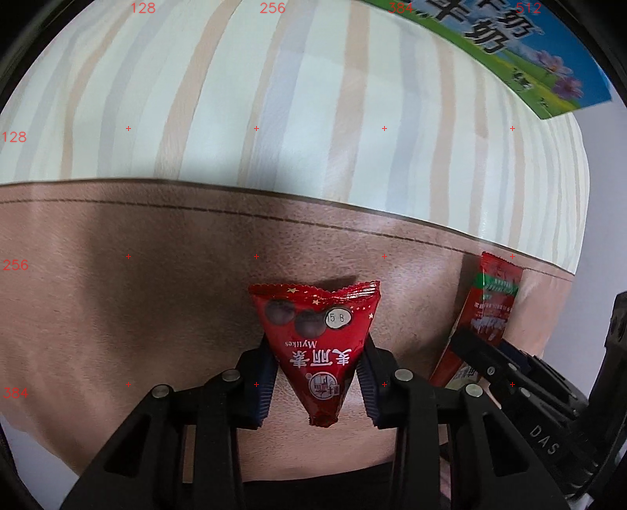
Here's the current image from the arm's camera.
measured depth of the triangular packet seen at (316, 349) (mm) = 88
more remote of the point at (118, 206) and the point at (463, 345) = point at (463, 345)
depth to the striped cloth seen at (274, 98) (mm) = 93
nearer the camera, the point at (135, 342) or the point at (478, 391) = point at (478, 391)
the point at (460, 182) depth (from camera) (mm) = 120
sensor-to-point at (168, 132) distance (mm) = 87
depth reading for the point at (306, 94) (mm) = 95
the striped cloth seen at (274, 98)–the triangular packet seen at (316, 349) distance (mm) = 113
